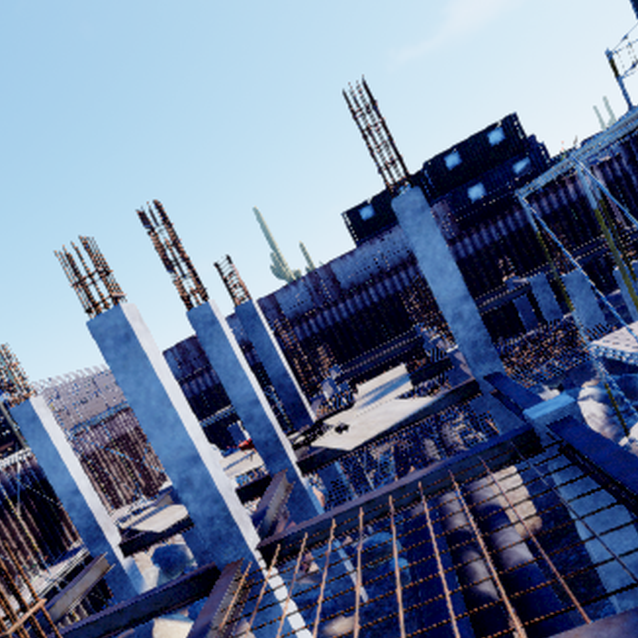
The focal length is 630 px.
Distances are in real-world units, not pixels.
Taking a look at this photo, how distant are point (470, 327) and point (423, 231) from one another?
221 cm

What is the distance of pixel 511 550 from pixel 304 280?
30.9m

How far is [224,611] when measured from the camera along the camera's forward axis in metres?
7.74

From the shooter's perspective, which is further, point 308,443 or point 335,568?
point 308,443

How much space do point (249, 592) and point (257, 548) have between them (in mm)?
714

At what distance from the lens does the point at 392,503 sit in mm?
8978

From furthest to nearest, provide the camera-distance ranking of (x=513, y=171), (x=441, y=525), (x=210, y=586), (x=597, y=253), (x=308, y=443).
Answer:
1. (x=513, y=171)
2. (x=597, y=253)
3. (x=308, y=443)
4. (x=441, y=525)
5. (x=210, y=586)

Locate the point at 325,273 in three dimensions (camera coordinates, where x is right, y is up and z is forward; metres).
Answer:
(0.31, 2.59, 40.88)

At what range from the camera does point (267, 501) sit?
38.1 ft

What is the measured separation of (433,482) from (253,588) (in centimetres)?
313

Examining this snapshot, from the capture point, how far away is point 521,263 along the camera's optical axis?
37521mm

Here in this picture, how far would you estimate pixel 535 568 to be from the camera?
10.4 meters

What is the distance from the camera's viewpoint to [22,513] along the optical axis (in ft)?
67.9

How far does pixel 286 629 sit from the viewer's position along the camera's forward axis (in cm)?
889

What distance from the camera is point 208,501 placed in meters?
8.92

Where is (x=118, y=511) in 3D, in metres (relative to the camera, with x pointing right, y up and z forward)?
(-8.64, -8.33, 25.39)

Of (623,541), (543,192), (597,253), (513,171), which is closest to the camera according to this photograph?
(623,541)

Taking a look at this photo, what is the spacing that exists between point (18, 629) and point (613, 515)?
751 cm

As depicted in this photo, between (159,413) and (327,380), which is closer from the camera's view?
(159,413)

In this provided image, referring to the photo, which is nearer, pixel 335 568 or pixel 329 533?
pixel 329 533

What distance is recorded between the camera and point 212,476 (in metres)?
8.93

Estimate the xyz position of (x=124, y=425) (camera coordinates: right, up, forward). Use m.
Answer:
(-10.10, -5.62, 31.24)

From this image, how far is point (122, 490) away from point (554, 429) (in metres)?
24.0
